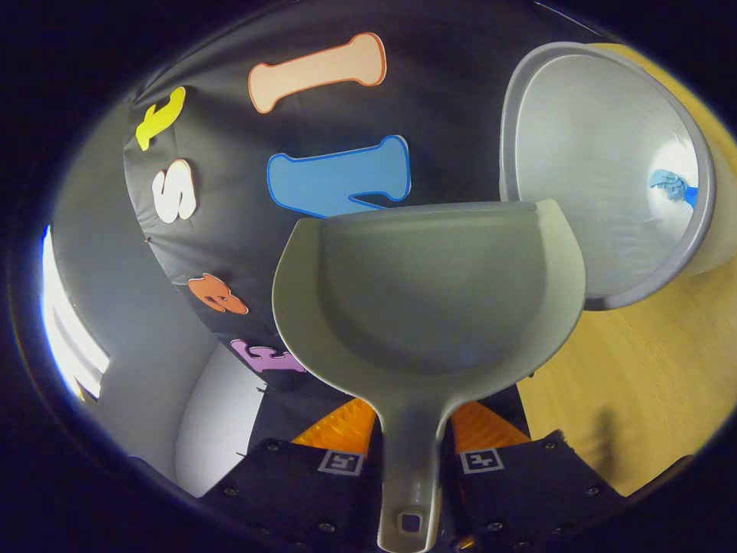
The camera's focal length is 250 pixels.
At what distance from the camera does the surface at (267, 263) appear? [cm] It's about 68.2cm away.
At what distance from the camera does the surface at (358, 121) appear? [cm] It's about 39.3cm away.
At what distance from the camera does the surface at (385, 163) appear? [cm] It's about 44.3cm away.
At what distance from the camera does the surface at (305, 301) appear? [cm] It's about 17.9cm away.
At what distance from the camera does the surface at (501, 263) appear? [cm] It's about 15.4cm away.
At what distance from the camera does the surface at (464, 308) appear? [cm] It's about 15.4cm away.
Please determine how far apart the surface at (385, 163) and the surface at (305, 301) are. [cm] I'd say 38.9cm.
